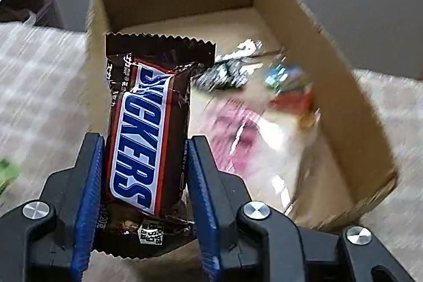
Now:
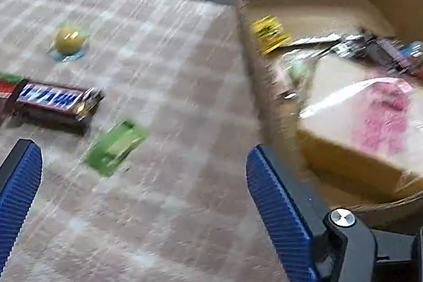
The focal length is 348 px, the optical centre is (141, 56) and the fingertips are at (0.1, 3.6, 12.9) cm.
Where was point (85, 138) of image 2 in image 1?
out of view
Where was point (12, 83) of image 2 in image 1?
out of view
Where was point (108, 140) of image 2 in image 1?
out of view
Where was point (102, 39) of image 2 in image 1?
out of view
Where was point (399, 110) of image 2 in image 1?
[247, 143]
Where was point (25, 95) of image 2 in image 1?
out of view
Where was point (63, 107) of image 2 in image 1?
out of view
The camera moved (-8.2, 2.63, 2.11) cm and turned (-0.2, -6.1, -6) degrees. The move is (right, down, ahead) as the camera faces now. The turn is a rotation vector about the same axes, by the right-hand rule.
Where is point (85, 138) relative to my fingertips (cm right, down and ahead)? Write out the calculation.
In image 1: out of view, so can't triangulate
Estimated depth: about 24.5 cm
Right of the camera: about -4.1 cm
Down from the camera: about 5.9 cm
From the fingertips = (right, down, depth) - fingertips = (-4.1, 5.9, 24.5) - (0.1, 3.6, 12.9) = (-4.2, 2.3, 11.6) cm
Between the fingers? no
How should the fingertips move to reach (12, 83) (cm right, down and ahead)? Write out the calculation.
In image 1: out of view, so can't triangulate
Estimated depth: about 28.4 cm
Right of the camera: about -11.1 cm
Down from the camera: about 2.3 cm
From the fingertips = (right, down, depth) - fingertips = (-11.1, 2.3, 28.4) - (0.1, 3.6, 12.9) = (-11.2, -1.3, 15.5) cm
Between the fingers? no
